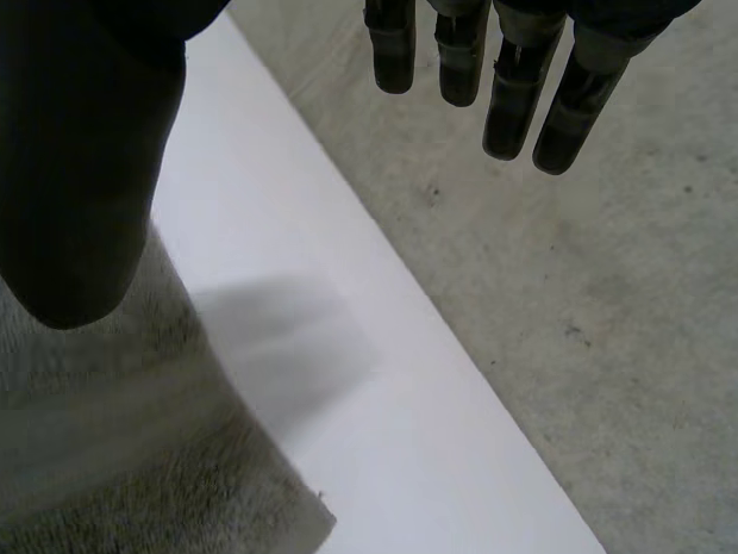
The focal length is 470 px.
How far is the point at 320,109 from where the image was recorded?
1.846 feet

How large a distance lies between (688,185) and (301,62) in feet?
1.427

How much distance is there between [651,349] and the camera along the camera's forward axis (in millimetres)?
446

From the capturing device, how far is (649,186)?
1.410ft

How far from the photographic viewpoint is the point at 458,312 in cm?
52.2

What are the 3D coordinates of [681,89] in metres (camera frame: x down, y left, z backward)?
(-0.165, -0.276, -0.410)

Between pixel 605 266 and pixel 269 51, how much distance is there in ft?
1.522

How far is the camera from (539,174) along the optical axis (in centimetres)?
46.8

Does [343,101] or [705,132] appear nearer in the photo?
[705,132]

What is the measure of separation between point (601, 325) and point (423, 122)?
0.920 feet

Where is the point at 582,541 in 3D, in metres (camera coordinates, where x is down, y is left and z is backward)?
(0.258, -0.208, -0.457)

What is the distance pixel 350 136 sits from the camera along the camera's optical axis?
0.551m

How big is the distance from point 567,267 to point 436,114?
0.211 meters

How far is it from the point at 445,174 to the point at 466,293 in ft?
0.432

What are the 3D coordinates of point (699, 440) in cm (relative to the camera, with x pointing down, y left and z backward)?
(15.3, -30.9, -43.8)

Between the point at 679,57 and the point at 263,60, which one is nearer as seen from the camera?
the point at 679,57

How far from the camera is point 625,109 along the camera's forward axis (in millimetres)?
429

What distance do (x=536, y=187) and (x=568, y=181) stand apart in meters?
0.030

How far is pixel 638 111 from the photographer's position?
16.74 inches

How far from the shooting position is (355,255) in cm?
47.4
